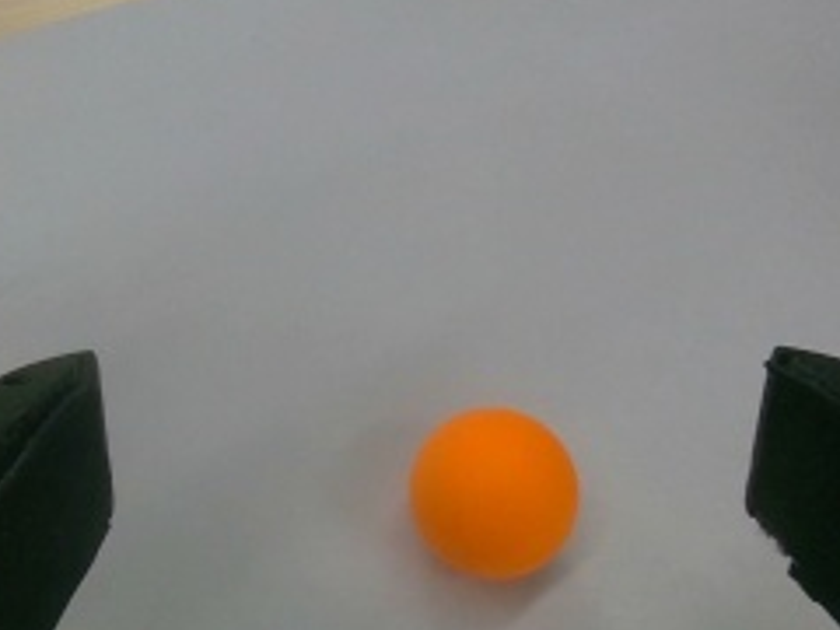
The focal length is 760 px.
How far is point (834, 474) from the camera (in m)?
0.070
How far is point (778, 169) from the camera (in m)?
0.289
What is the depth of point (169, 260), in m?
0.240
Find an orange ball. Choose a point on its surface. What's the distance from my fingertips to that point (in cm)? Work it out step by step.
Where the fingertips would meet: pixel (418, 389), depth ≈ 11.4 cm
Orange ball: pixel (495, 484), depth ≈ 16.8 cm
Forward = object depth - fingertip depth = 16.8 - 11.4 = 5.4 cm
Right of the fingertips ≈ 2.2 cm
Down from the fingertips ≈ 2.5 cm
Straight-line distance = sqrt(forward^2 + right^2 + down^2) = sqrt(5.4^2 + 2.2^2 + 2.5^2) = 6.3 cm
